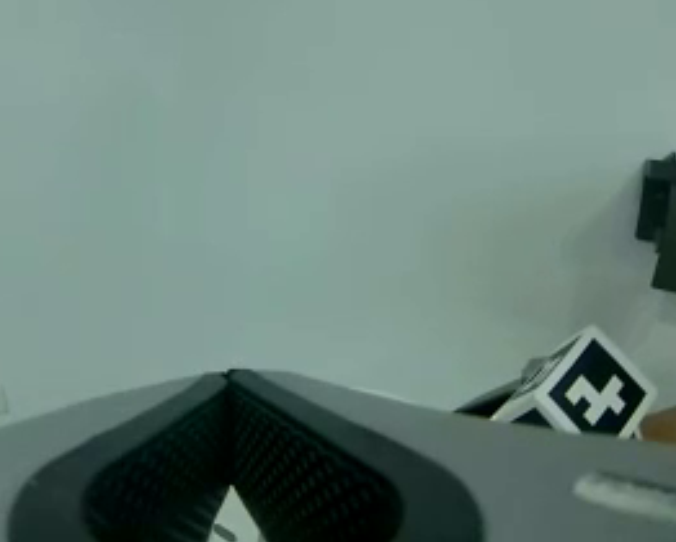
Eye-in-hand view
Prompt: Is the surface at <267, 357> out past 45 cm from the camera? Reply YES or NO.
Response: YES

